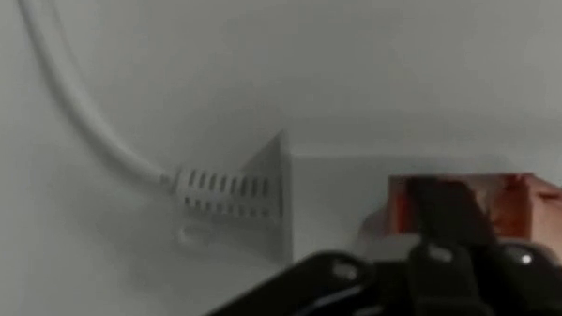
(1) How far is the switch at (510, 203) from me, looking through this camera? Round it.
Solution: about 0.16 meters
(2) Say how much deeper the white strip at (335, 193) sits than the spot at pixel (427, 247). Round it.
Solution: about 0.04 meters
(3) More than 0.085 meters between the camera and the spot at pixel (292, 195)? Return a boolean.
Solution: true
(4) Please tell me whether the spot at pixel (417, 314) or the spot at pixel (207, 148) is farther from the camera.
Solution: the spot at pixel (207, 148)
